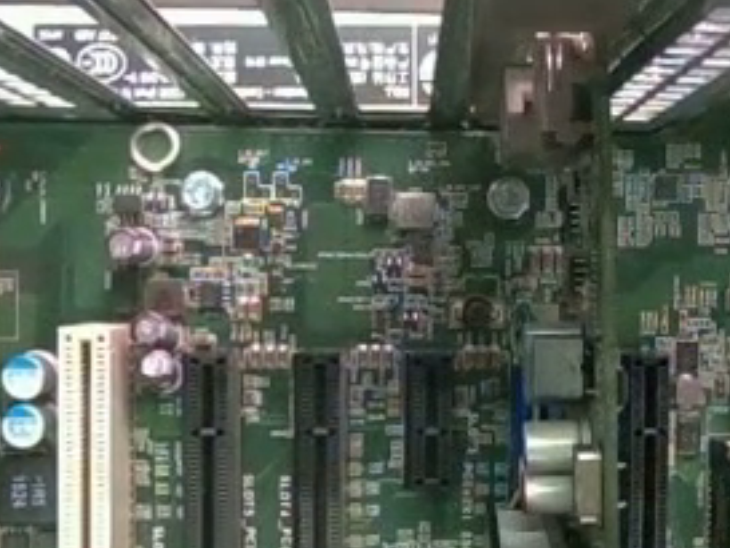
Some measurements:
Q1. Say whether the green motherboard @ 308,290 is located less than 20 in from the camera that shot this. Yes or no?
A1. yes

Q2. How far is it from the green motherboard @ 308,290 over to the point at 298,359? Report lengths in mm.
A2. ~13 mm

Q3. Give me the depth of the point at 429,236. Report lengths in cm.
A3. 20.4 cm, roughly.

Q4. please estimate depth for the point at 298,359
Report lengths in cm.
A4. Roughly 20.4 cm from the viewpoint.

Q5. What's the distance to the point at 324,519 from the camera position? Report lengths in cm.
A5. It's 20.4 cm away.

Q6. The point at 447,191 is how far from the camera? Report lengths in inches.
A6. The depth is 8.0 in.

